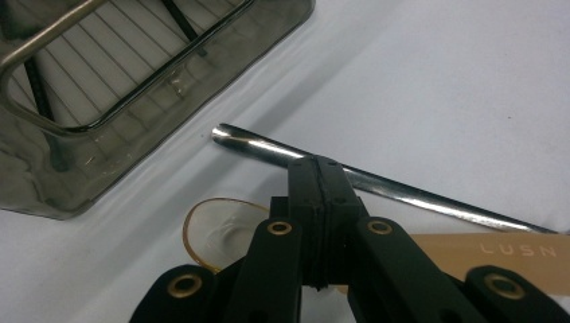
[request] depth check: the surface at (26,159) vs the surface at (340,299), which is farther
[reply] surface at (26,159)
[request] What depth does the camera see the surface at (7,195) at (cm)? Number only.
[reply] 10.3
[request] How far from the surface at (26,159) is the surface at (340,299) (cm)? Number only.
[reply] 14.1
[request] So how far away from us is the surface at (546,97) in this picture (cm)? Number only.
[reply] 11.7
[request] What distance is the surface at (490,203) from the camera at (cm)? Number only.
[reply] 10.6
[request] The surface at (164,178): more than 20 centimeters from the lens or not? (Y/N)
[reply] N.
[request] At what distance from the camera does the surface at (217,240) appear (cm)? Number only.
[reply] 10.2
